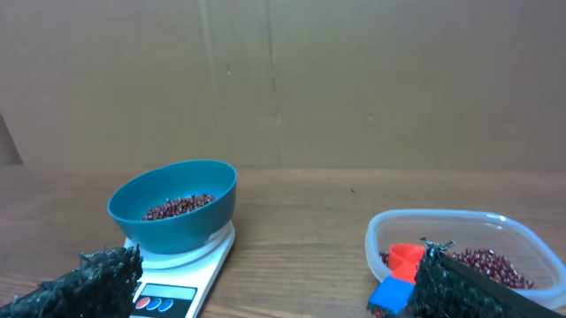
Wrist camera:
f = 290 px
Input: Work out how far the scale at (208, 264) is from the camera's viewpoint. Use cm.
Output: Roughly 35.5cm
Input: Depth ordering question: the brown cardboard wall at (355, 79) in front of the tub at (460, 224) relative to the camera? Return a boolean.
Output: False
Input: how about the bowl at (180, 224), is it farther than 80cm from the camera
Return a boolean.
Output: False
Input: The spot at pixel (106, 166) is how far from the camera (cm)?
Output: Roughly 78.0cm
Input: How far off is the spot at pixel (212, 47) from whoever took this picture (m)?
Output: Roughly 0.595m
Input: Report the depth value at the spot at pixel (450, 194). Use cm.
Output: Roughly 48.8cm
